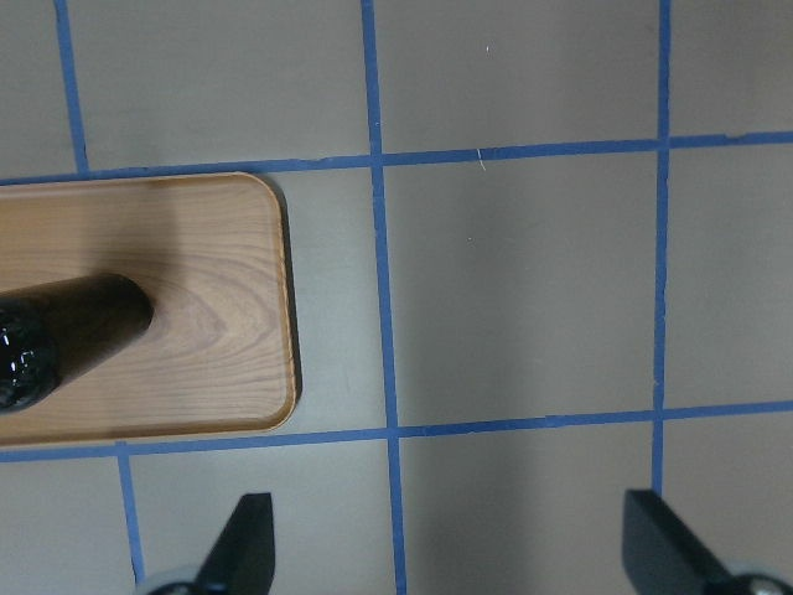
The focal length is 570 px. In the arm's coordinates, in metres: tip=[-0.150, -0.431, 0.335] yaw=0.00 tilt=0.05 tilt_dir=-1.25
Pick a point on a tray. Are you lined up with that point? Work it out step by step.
Tray: at (196, 241)
Spot straight below the gripper: (407, 304)
Gap right in the picture ≈ -0.178 m
Gap up in the picture ≈ 0.057 m
Picture right, in the arm's axes = (cos(yaw), sin(yaw)) = (cos(0.00), sin(0.00)) = (1.000, 0.000)
Picture up, in the arm's axes = (-sin(yaw), cos(yaw)) = (0.000, 1.000)
Move = gap right · picture right + gap up · picture up = -0.178 · (1.000, 0.000) + 0.057 · (0.000, 1.000) = (-0.178, 0.057) m
Goal = tip + move = (-0.150, -0.431) + (-0.178, 0.057) = (-0.328, -0.374) m
Length of the move = √((-0.178)² + 0.057²) = 0.187 m
Lined up (within 0.02 m)? 0.187 ≥ 0.02, so no
